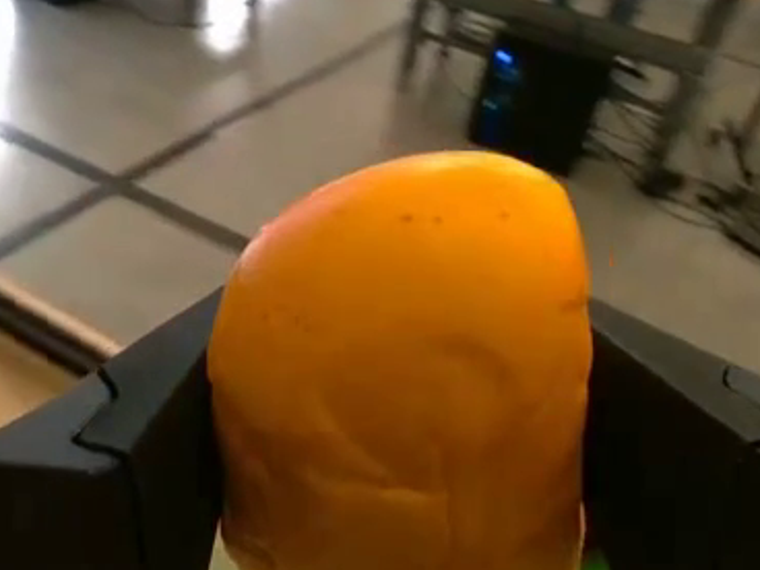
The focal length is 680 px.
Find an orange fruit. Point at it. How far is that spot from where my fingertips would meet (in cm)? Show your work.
Where the fingertips would meet: pixel (407, 317), depth ≈ 10.9 cm
Orange fruit: pixel (401, 345), depth ≈ 7.3 cm
Forward = object depth - fingertip depth = 7.3 - 10.9 = -3.6 cm
Right of the fingertips ≈ -0.4 cm
Down from the fingertips ≈ -0.3 cm
Straight-line distance = √(forward² + right² + down²) = √((-3.6)² + (-0.4)² + (-0.3)²) = 3.6 cm
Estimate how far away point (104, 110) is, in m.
2.57
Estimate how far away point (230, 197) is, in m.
2.24
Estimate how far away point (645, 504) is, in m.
0.07
